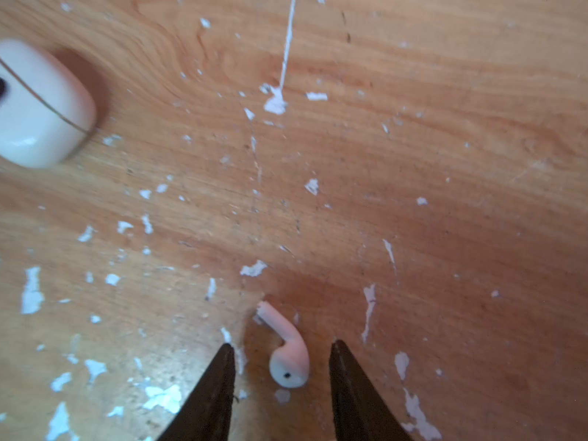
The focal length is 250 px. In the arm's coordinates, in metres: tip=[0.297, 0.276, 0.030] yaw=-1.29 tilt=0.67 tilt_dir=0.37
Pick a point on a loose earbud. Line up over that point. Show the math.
Loose earbud: pixel (288, 355)
Spot straight below the gripper: (282, 348)
Error right in the picture ≈ 0.003 m
Error up in the picture ≈ -0.002 m
Picture right, in the arm's axes = (cos(yaw), sin(yaw)) = (cos(-1.29), sin(-1.29)) = (0.277, -0.961)
Picture up, in the arm's axes = (-sin(yaw), cos(yaw)) = (0.961, 0.277)
Move = error right × picture right + error up × picture up = 0.003 × (0.277, -0.961) + (-0.002) × (0.961, 0.277) = (-0.001, -0.003) m
Target = tip + move = (0.297, 0.276) + (-0.001, -0.003) = (0.296, 0.273) m
Length of the move = √((-0.001)² + (-0.003)²) = 0.003 m
Lined up before moving (within 0.02 m)? 0.003 < 0.02, so yes
